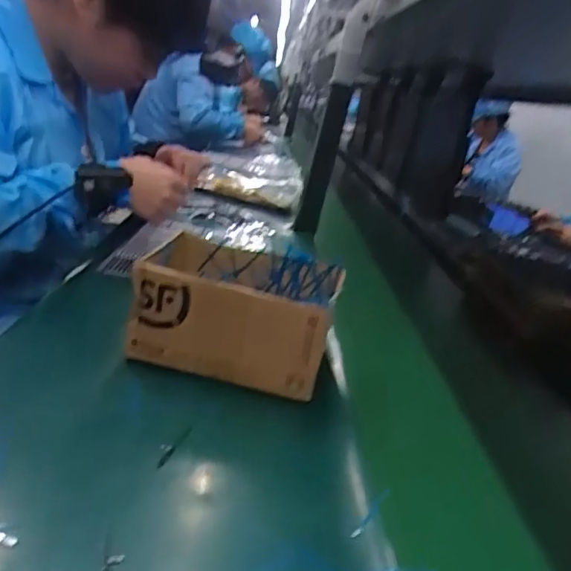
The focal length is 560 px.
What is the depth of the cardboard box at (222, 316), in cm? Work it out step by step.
Opposite edges: (131, 278), (330, 328)
Physical span ≈ 22.3 cm
Apparent span = sqrt((330 - 131)^2 + (328 - 278)^2) = 205 px
Depth = focal length * physical span / apparent span = 560 * 22.3 / 205 = 60.9 cm
